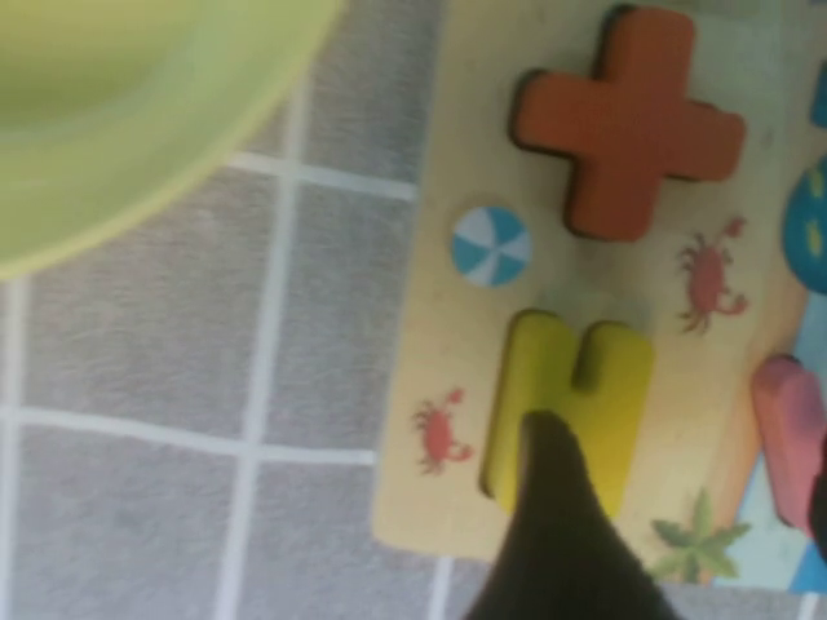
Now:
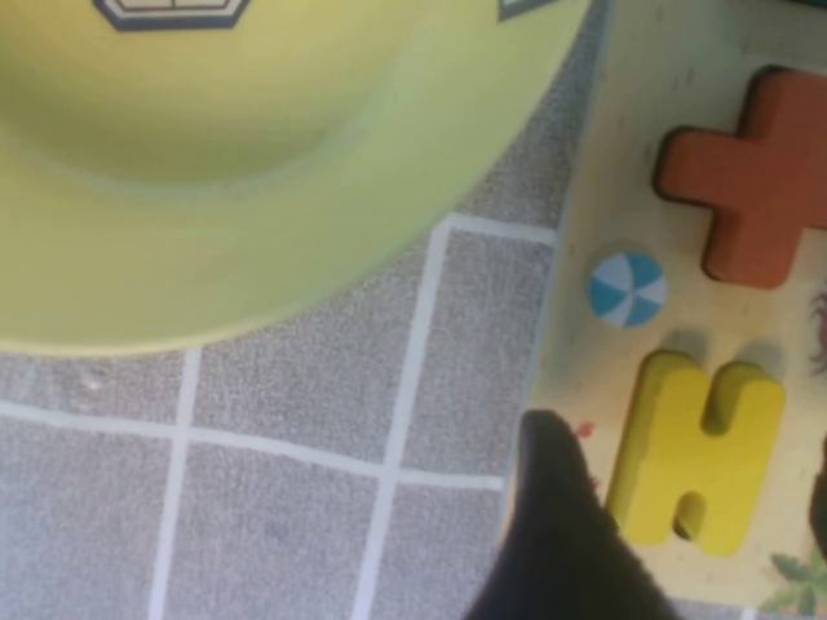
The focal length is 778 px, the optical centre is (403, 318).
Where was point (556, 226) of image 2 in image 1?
[414, 181]
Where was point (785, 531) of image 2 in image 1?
[663, 495]
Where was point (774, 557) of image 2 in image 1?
[654, 523]
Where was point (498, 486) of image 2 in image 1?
[370, 460]
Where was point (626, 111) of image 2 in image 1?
[478, 55]
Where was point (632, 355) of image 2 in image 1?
[499, 316]
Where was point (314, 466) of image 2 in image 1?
[165, 447]
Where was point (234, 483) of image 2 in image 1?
[77, 469]
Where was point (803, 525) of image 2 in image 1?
[682, 487]
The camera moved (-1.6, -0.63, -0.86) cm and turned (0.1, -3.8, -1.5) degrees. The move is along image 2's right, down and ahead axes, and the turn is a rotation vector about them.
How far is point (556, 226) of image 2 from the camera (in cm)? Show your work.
Match in image 1: (414, 181)
Lens distortion: small
Corrected for the turn = (414, 181) rotated by (-0.1, 3.8, 1.5) degrees = (469, 183)
Parallax in x = 469 - 556 = -87 px
Pixels from centre = 469 - 403 = 66 px
Depth = (focal length * move right - pixels from centre * move ahead) / parallax = (778 * (-1.6) - 66 * (-0.86)) / (-87) = (-1244.8 - (-56.76)) / (-87) = -1188.04 / (-87) = 13.7 cm
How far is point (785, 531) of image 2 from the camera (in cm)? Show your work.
Match in image 1: (663, 495)
Lens distortion: small
Corrected for the turn = (663, 495) rotated by (-0.1, 3.8, 1.5) degrees = (717, 508)
Parallax in x = 717 - 785 = -68 px
Pixels from centre = 717 - 403 = 314 px
Depth = (focal length * move right - pixels from centre * move ahead) / parallax = (778 * (-1.6) - 314 * (-0.86)) / (-68) = (-1244.8 - (-270.04)) / (-68) = -974.76 / (-68) = 14.3 cm
